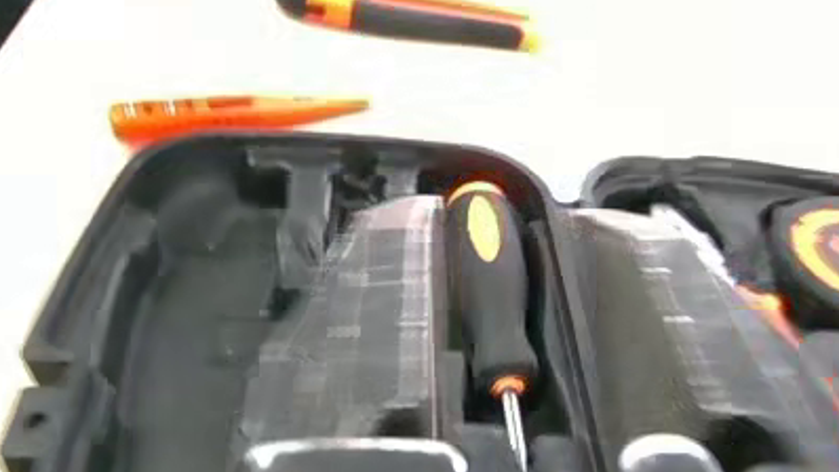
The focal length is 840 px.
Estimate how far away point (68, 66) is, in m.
0.358
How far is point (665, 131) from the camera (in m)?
0.375
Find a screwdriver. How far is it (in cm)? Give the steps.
Location: (488, 266)
Edges: (462, 332), (524, 324)
Apparent size = √((524 − 462)² + (332 − 324)²) = 63 px
Real size ≈ 1.8 cm
Distance from the camera = focal length × real size ÷ apparent size = 840 × 1.8 ÷ 63 = 24.0 cm
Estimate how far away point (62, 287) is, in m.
0.213
